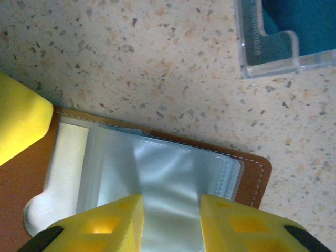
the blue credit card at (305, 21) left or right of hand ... right
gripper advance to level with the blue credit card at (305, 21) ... 1.3 cm
